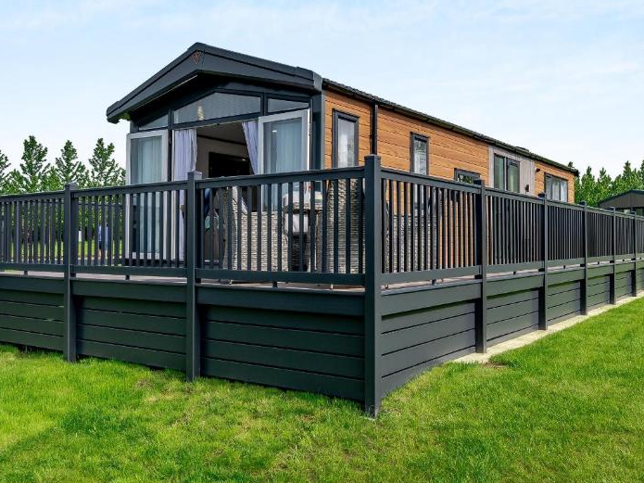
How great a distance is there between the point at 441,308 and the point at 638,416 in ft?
5.69

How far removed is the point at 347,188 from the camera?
4.14m

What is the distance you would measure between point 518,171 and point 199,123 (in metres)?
7.99

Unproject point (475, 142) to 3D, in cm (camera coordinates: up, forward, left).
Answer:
(202, 1129, -314)

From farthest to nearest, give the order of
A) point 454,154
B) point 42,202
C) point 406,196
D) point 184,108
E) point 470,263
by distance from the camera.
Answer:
point 454,154
point 184,108
point 42,202
point 470,263
point 406,196

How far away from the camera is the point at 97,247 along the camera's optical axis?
19.7ft

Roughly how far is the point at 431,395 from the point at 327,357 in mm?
817

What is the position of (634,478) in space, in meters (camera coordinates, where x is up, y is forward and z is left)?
(-1.23, 2.88, -1.62)

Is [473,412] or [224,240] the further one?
[224,240]

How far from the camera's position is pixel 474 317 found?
5.47 m

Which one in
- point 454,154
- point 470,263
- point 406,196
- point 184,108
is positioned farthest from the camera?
point 454,154

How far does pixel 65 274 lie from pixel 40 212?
89 centimetres

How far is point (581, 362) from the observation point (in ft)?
16.4

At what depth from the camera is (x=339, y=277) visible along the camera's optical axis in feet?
13.6

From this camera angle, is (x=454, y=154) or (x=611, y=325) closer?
(x=611, y=325)

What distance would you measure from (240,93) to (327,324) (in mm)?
4755

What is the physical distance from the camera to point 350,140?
786cm

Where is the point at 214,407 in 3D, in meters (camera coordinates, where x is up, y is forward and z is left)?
(-1.22, 4.32, 0.78)

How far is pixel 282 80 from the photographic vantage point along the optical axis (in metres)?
7.33

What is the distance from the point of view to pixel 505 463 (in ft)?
10.3

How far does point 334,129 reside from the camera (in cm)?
753

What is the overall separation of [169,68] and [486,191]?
5.34 m

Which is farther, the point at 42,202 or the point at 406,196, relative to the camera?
the point at 42,202
